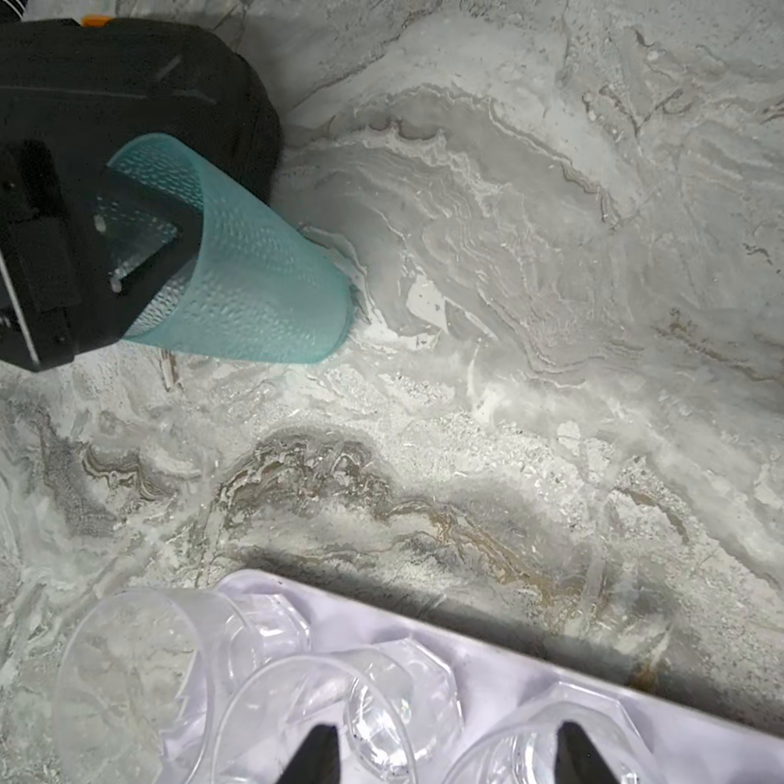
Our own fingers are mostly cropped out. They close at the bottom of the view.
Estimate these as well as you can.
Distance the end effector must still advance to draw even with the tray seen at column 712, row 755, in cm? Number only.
8.4
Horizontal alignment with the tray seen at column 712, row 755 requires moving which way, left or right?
right
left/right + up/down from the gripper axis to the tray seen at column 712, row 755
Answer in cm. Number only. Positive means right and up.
11.0, -11.5
